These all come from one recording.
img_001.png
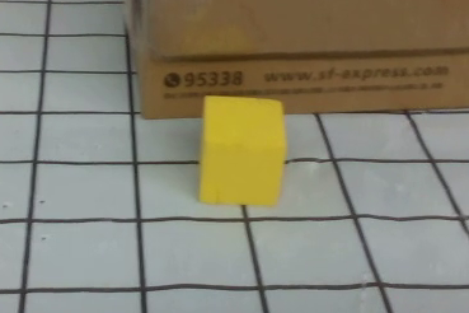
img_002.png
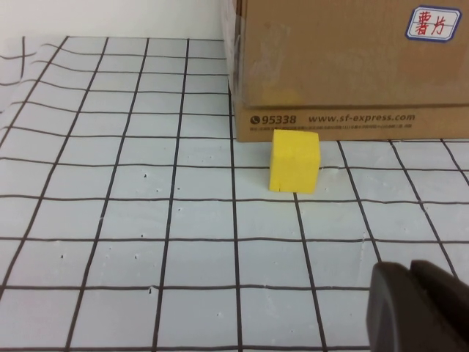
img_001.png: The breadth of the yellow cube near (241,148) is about 37 mm.
